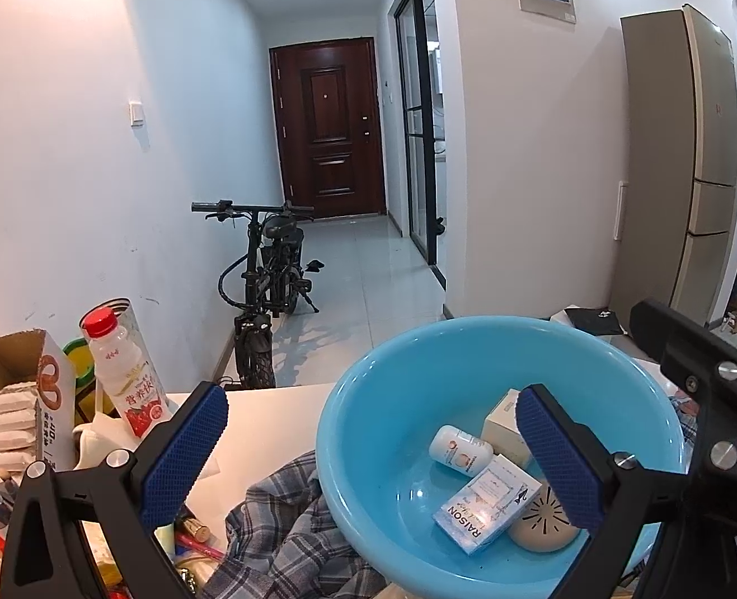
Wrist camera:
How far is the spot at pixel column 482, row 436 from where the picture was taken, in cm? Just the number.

31.4

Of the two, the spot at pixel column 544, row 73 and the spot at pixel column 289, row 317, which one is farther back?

spot at pixel column 289, row 317

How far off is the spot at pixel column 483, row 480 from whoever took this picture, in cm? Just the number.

26.1

